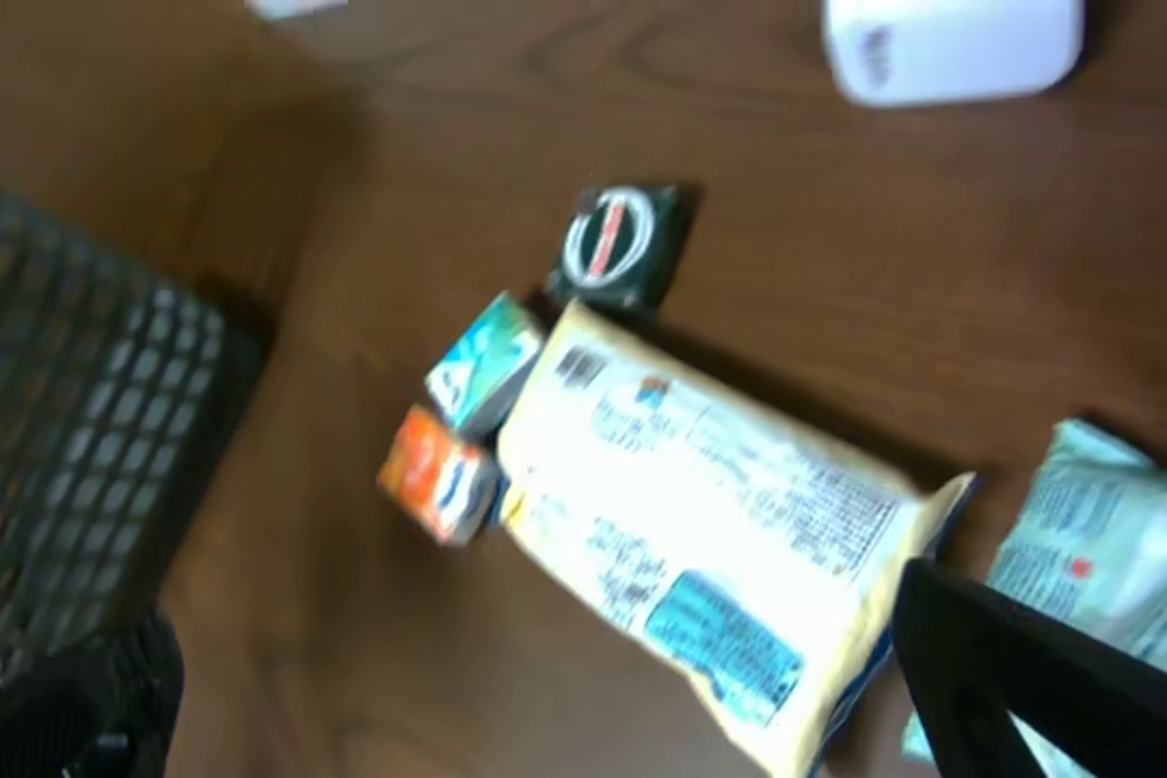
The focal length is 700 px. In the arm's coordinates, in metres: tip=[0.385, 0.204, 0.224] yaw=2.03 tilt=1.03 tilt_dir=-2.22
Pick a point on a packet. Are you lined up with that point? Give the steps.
Packet: pixel (720, 526)
Going straight down, the gripper lands at: (864, 693)
Gap right in the image ~ -0.039 m
Gap up in the image ~ 0.062 m
Image right, in the arm's axes = (cos(yaw), sin(yaw)) = (cos(2.03), sin(2.03)) = (-0.443, 0.896)
Image up, in the arm's axes = (-sin(yaw), cos(yaw)) = (-0.896, -0.443)
Move = gap right * image right + gap up * image up = -0.039 * (-0.443, 0.896) + 0.062 * (-0.896, -0.443) = (-0.038, -0.062) m
Target = tip + move = (0.385, 0.204) + (-0.038, -0.062) = (0.347, 0.142) m
Length of the move = sqrt((-0.038)**2 + (-0.062)**2) = 0.073 m
Lined up (within 0.02 m)? 0.073 >= 0.02, so no
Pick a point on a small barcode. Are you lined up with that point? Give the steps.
Small barcode: pixel (580, 366)
Going straight down, the gripper lands at: (864, 693)
Gap right in the image ~ -0.095 m
Gap up in the image ~ 0.146 m
Image right, in the arm's axes = (cos(yaw), sin(yaw)) = (cos(2.03), sin(2.03)) = (-0.443, 0.896)
Image up, in the arm's axes = (-sin(yaw), cos(yaw)) = (-0.896, -0.443)
Move = gap right * image right + gap up * image up = -0.095 * (-0.443, 0.896) + 0.146 * (-0.896, -0.443) = (-0.089, -0.150) m
Target = tip + move = (0.385, 0.204) + (-0.089, -0.150) = (0.296, 0.054) m
Length of the move = sqrt((-0.089)**2 + (-0.150)**2) = 0.174 m
Lined up (within 0.02 m)? 0.174 >= 0.02, so no
